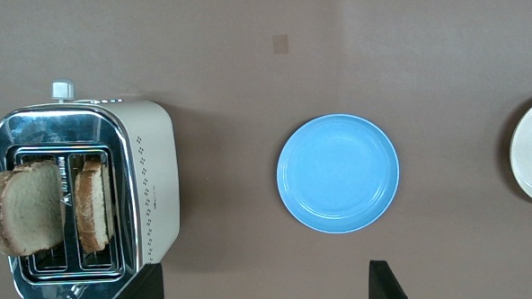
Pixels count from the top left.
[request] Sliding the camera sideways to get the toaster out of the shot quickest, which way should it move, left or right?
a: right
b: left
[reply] a
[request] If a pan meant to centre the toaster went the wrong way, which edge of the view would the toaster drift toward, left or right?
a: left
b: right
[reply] a
